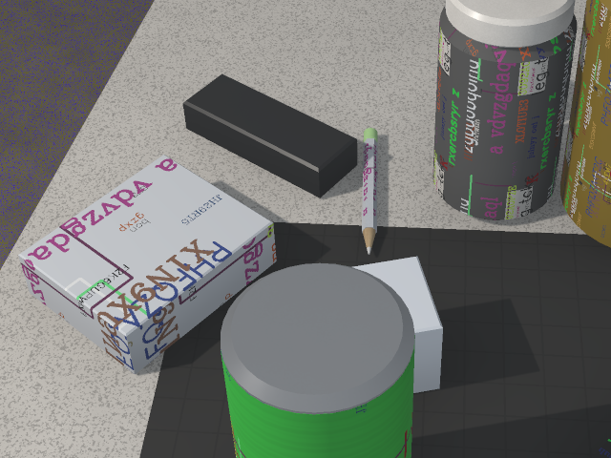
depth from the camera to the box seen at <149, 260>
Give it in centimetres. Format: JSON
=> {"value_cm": 56.2}
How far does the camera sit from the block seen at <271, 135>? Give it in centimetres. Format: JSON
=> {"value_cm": 63.5}
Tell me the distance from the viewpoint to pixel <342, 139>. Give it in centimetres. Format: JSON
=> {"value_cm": 63.0}
